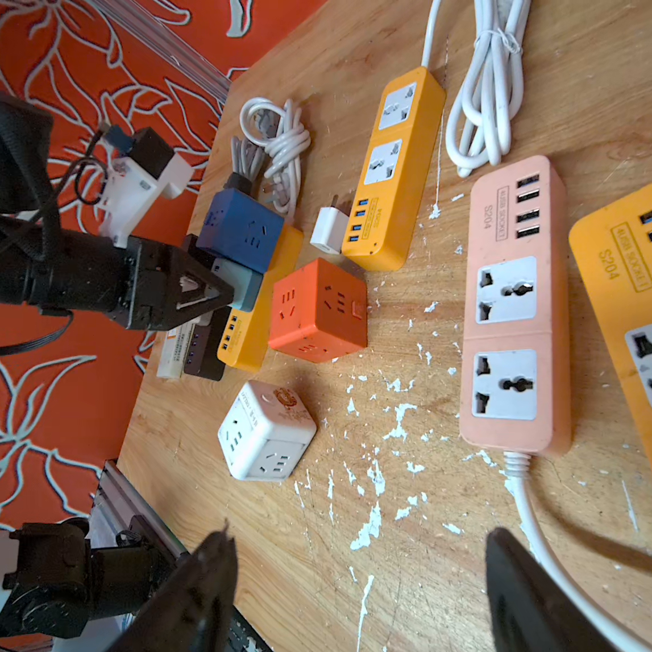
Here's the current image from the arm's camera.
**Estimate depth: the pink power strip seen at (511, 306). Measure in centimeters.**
21.1 cm.

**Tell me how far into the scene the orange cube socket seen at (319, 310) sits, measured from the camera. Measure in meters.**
0.289 m.

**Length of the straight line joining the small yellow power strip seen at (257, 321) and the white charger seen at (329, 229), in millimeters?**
121 mm.

